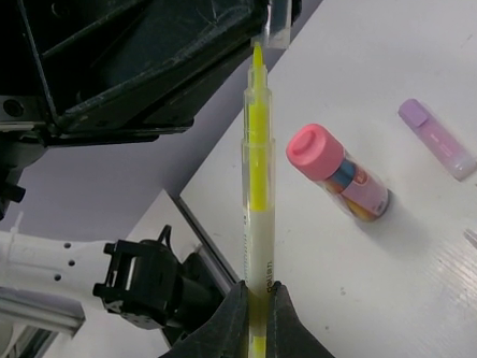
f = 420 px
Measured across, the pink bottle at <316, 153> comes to 1.5 in.
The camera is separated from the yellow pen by 4.6 in.
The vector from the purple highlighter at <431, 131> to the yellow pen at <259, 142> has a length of 13.8 in.
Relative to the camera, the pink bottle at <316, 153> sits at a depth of 14.0 in.
